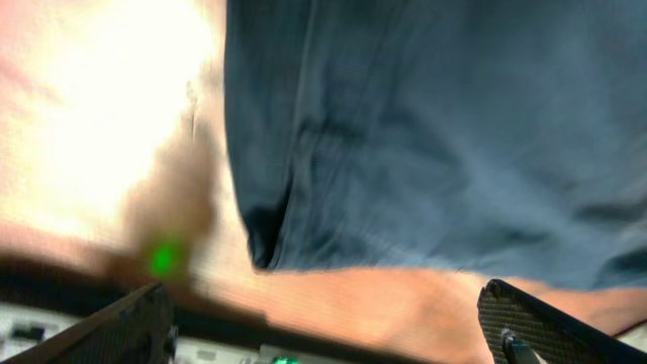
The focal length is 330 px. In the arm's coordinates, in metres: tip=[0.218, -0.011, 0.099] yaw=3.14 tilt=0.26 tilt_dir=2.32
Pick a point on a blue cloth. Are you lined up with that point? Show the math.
Blue cloth: pixel (437, 119)
Where the gripper would land: (289, 122)
Gap right in the picture ≈ 0.089 m
Gap up in the picture ≈ -0.004 m
Picture right, in the arm's axes = (cos(yaw), sin(yaw)) = (cos(3.14), sin(3.14)) = (-1.000, 0.002)
Picture up, in the arm's axes = (-sin(yaw), cos(yaw)) = (-0.002, -1.000)
Move = gap right × picture right + gap up × picture up = 0.089 × (-1.000, 0.002) + (-0.004) × (-0.002, -1.000) = (-0.089, 0.004) m
Target = tip + move = (0.218, -0.011) + (-0.089, 0.004) = (0.129, -0.007) m
Length of the move = √((-0.089)² + 0.004²) = 0.089 m
Lined up (within 0.02 m)? 0.089 ≥ 0.02, so no
